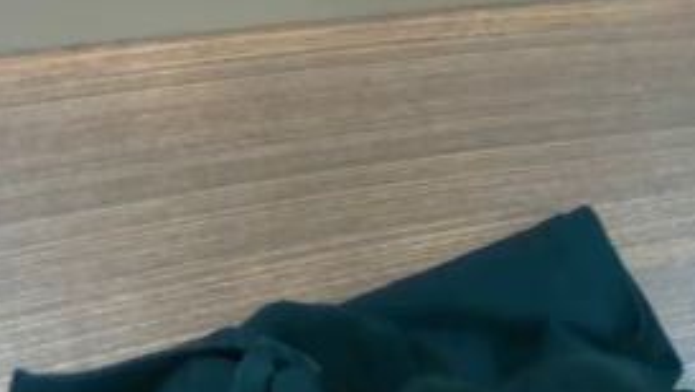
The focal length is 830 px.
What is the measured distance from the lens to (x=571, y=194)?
0.434m

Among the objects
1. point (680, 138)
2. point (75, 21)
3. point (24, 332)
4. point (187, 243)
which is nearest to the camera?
point (24, 332)

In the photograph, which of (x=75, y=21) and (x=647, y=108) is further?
(x=647, y=108)

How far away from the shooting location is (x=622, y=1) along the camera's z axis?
0.509 m

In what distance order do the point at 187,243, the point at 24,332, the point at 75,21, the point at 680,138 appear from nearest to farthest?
the point at 24,332 → the point at 187,243 → the point at 75,21 → the point at 680,138

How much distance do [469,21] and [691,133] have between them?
0.143 meters

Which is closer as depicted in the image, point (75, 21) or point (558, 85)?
point (75, 21)

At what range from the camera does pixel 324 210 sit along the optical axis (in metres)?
0.413

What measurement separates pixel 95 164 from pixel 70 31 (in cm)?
7.6

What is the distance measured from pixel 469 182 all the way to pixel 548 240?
2.02 inches

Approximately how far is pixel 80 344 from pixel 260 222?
0.099 meters

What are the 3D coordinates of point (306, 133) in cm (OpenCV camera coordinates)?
(-2.1, -3.2, 43.4)

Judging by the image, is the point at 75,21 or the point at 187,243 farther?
the point at 75,21

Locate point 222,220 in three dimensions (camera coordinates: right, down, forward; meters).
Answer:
(-0.060, 0.012, 0.404)

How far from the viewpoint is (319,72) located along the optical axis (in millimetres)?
454

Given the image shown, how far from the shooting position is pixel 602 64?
48.1 centimetres

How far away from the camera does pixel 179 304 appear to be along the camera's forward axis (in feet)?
1.250

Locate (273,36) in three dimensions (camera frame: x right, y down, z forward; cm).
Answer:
(-4.0, -8.8, 46.3)

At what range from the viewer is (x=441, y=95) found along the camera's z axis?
456mm

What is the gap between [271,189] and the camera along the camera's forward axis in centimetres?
41.5

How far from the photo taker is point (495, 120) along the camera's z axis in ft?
1.483

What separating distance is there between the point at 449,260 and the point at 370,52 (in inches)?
5.23

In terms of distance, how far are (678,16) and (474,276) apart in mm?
237
